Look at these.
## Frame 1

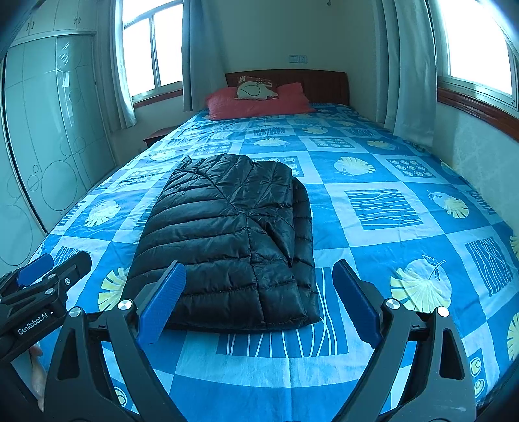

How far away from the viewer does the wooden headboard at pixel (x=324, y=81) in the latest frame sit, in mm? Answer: 1522 mm
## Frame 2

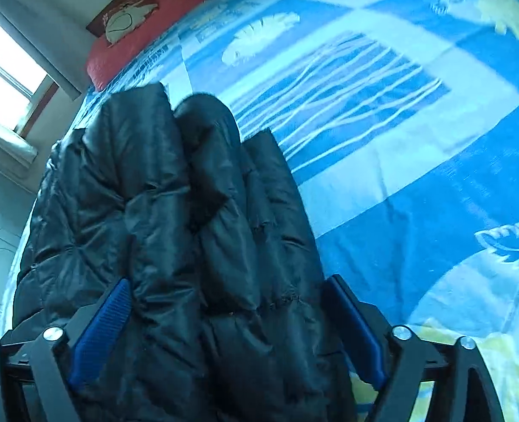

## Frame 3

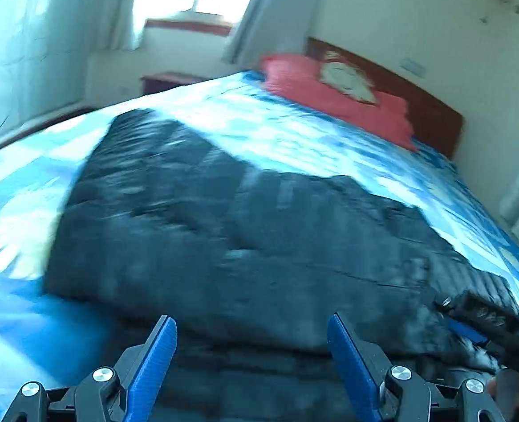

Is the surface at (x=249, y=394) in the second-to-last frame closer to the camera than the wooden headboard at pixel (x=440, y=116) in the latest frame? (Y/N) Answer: Y
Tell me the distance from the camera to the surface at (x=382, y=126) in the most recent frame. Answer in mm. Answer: 1201 mm
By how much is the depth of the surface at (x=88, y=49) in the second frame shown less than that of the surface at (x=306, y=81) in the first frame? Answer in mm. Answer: 353 mm
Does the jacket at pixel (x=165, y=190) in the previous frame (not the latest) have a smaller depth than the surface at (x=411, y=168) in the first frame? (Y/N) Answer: Y
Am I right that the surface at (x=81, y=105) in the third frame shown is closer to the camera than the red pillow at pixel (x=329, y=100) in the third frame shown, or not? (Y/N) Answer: N
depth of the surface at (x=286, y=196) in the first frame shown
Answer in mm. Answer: 302 mm
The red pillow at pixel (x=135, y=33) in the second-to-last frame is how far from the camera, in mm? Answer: 985 mm
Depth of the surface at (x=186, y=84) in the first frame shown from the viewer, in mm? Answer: 1525 mm
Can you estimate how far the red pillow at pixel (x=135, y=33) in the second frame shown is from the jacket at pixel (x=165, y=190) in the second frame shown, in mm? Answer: 1350 mm
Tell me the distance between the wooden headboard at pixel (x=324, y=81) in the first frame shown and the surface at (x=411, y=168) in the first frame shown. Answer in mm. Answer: 1445 mm
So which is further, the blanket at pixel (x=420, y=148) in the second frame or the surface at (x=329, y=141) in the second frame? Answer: the surface at (x=329, y=141) in the second frame
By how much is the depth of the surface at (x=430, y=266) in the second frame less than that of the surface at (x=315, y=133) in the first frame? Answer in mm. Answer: 766 mm
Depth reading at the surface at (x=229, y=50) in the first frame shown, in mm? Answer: 1432 mm
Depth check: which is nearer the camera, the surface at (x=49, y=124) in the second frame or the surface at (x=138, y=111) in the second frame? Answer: the surface at (x=138, y=111) in the second frame
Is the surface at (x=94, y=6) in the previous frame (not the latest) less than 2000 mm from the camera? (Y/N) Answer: Y
